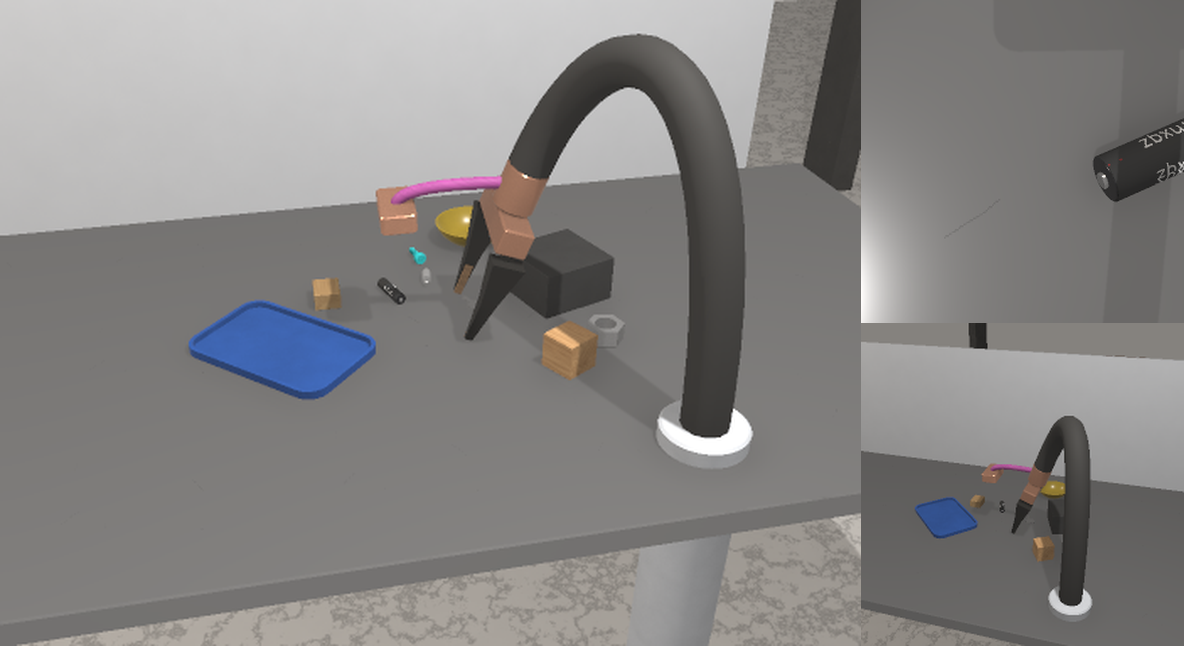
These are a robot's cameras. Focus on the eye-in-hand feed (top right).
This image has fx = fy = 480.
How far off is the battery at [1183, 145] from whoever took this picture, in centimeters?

It's about 13.6 cm away.

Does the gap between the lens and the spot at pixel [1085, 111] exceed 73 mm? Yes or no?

Yes

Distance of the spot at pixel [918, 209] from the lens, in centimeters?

13.5 cm or so.

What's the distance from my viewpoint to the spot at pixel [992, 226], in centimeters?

The camera is 14.0 cm from the spot at pixel [992, 226].

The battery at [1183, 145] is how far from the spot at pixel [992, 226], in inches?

Estimated: 2.3 in.

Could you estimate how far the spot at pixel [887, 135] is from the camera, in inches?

Roughly 5.2 in from the viewpoint.

